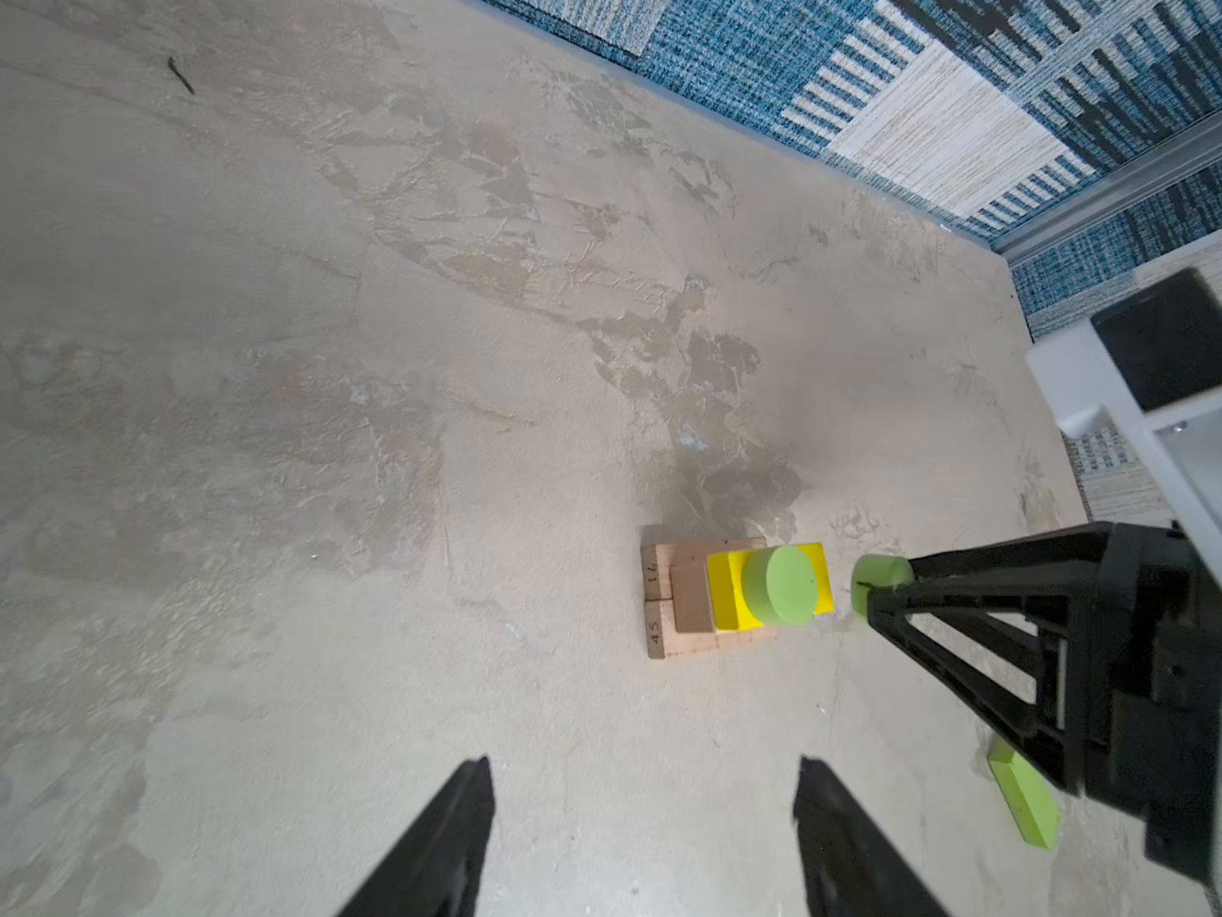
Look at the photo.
[request] If you crop this photo from the bottom edge upward, is the lime green disc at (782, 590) the last of the two to be cut away, compared with the lime green bar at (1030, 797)?
[reply] yes
[request] Suppose someone rolled the lime green bar directly at the lime green disc. Would it head toward the right or left of the photo?
[reply] left
[request] Would the horizontal pixel coordinate of the centre be smaller than that of the lime green bar?
[reply] yes
[request] If a point cloud filter discards everything nearer than a cutoff distance, which of the lime green bar or the lime green disc could survive while the other is cut?
[reply] the lime green bar
